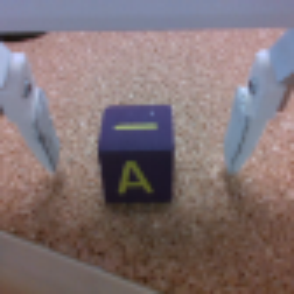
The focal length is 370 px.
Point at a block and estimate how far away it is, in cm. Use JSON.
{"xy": [134, 152], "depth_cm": 15.6}
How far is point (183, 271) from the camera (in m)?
0.150
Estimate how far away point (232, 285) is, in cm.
14.4
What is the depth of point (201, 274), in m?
0.148
